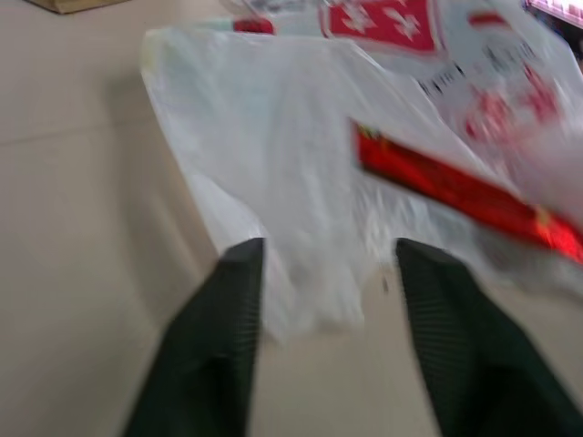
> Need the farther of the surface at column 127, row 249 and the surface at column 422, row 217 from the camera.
The surface at column 422, row 217, by depth.
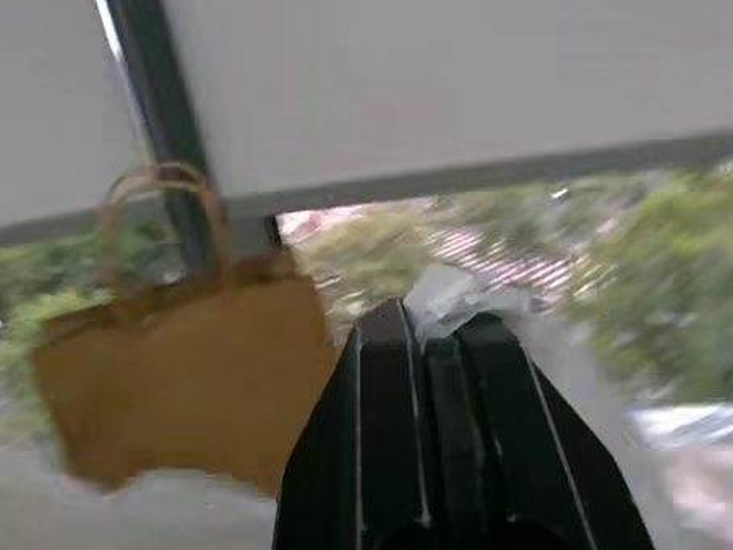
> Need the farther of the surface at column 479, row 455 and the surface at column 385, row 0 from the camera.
The surface at column 385, row 0, by depth.
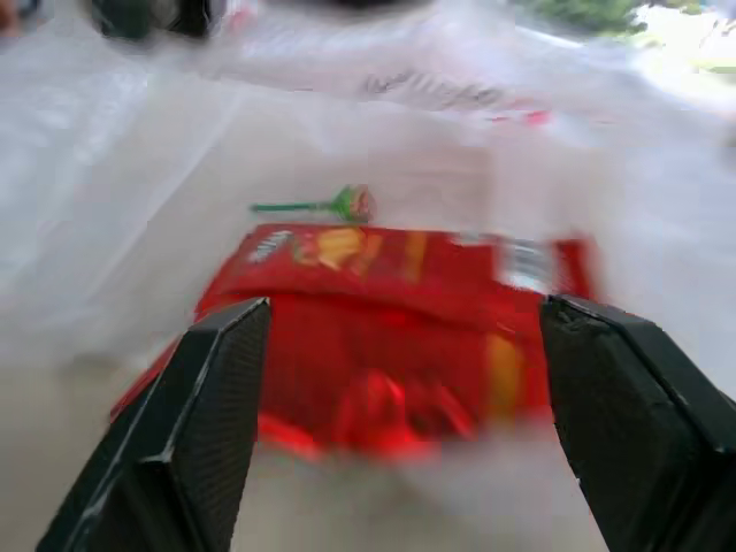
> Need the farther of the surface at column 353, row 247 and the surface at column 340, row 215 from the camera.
The surface at column 340, row 215, by depth.
